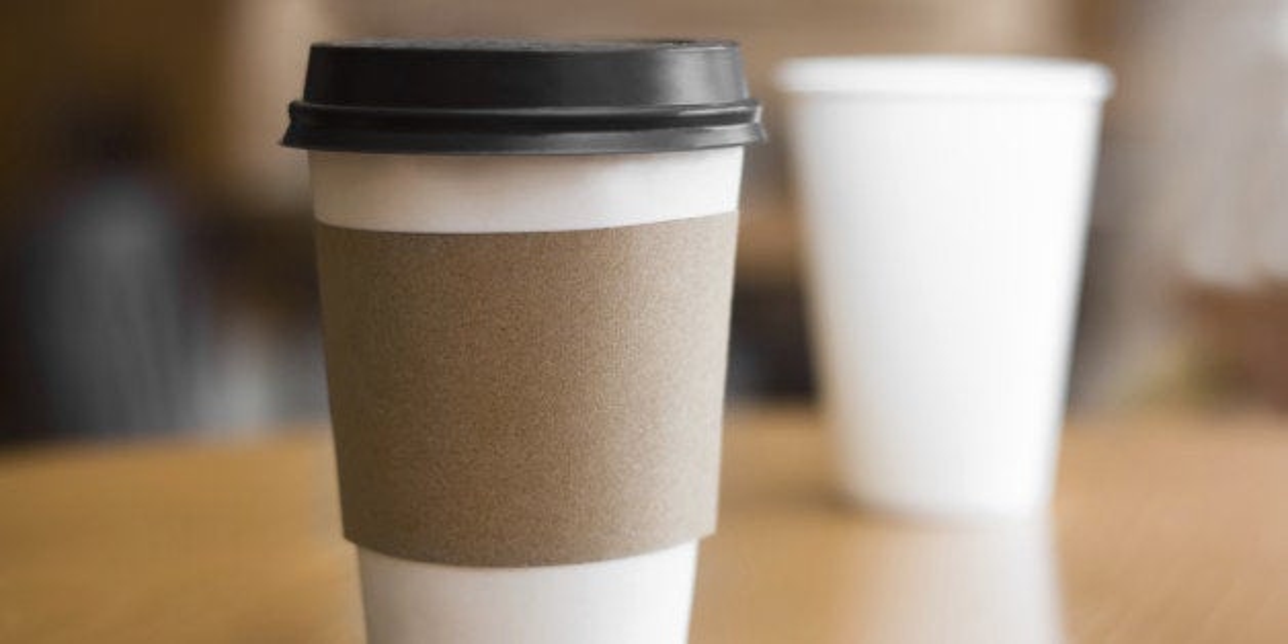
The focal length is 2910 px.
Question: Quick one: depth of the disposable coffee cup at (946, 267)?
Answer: 0.768 meters

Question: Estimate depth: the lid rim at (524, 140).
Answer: 0.550 meters

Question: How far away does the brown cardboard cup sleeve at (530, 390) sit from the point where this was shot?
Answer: 0.567 meters

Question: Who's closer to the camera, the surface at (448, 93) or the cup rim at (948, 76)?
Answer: The surface at (448, 93)

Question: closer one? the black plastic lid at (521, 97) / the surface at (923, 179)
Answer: The black plastic lid at (521, 97)

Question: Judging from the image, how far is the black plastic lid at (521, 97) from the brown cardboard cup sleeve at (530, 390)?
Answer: 0.058 meters

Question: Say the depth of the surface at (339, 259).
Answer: 0.580 meters

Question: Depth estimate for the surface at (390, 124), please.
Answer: 0.557 meters

